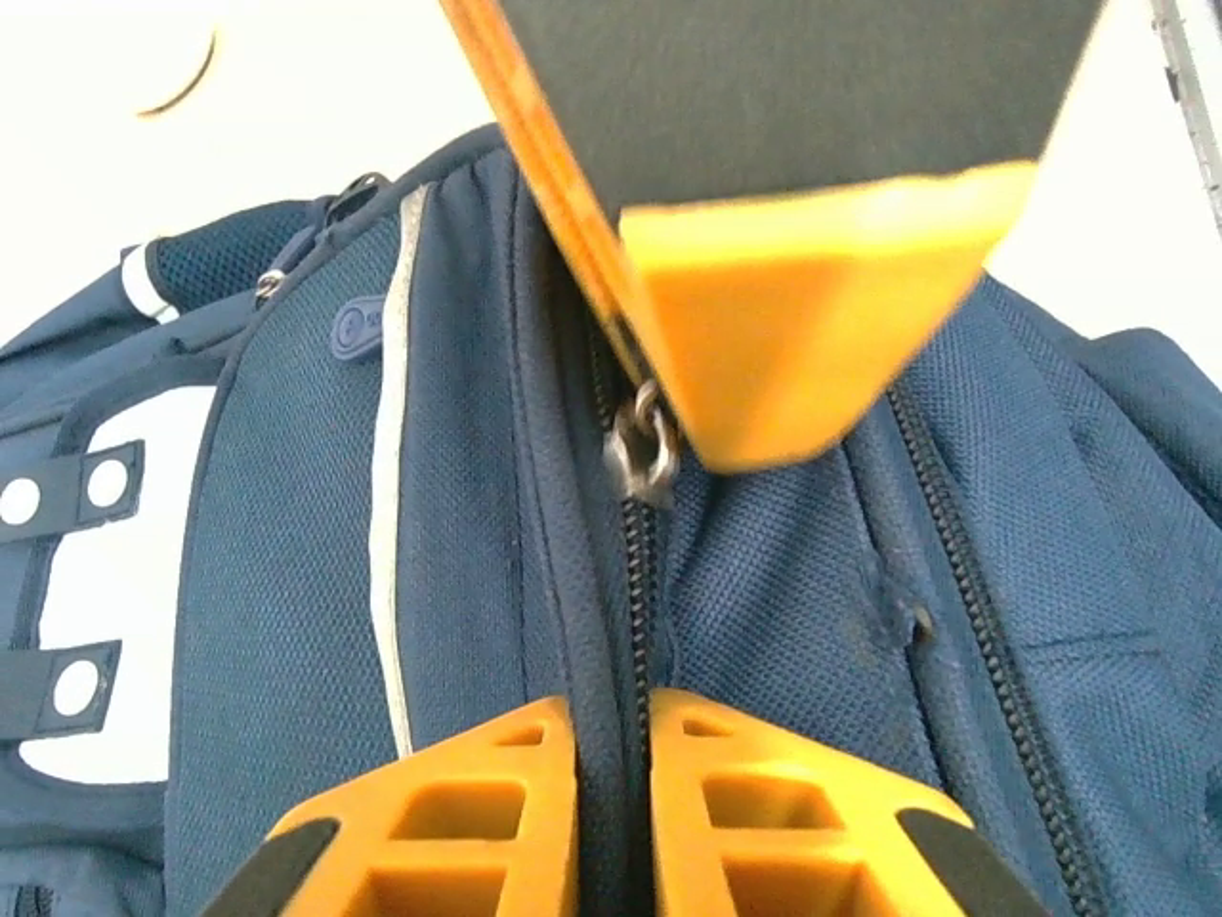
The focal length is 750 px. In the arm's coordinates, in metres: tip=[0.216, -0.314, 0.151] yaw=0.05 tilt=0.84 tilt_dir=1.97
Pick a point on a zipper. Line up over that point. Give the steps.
Zipper: pixel (1079, 877)
Going straight down, the gripper lands at: (787, 718)
Error right in the image ≈ 0.051 m
Error up in the image ≈ -0.016 m
Image right, in the arm's axes = (cos(yaw), sin(yaw)) = (cos(0.05), sin(0.05)) = (0.999, 0.050)
Image up, in the arm's axes = (-sin(yaw), cos(yaw)) = (-0.050, 0.999)
Move = error right × image right + error up × image up = 0.051 × (0.999, 0.050) + (-0.016) × (-0.050, 0.999) = (0.052, -0.013) m
Goal = tip + move = (0.216, -0.314) + (0.052, -0.013) = (0.268, -0.327) m
Length of the move = √(0.052² + (-0.013)²) = 0.054 m
Already lined up (within 0.02 m)? 0.054 ≥ 0.02, so no
